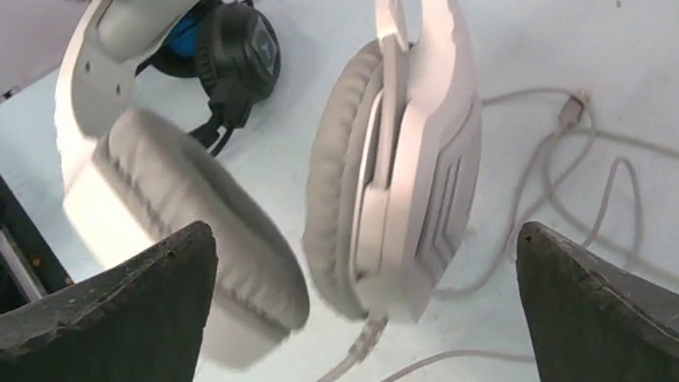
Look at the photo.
If the slim black headphones at (217, 50) and the rounded-square white ear cup at (339, 138) swapped places, would the slim black headphones at (217, 50) end up farther from the camera than it is now? Answer: no
Which side of the gripper, from the camera's view, would a correct description put the slim black headphones at (217, 50) on, right or left? Answer: left
Suppose the slim black headphones at (217, 50) gets packed so it sits right over the white headphones at (395, 154). In the photo, does the slim black headphones at (217, 50) move right or left? Answer: right
If the lens is focused on the white headphones at (395, 154), should I tell the photographer to turn the focus farther or nearer to sharpen the slim black headphones at (217, 50)? Answer: farther
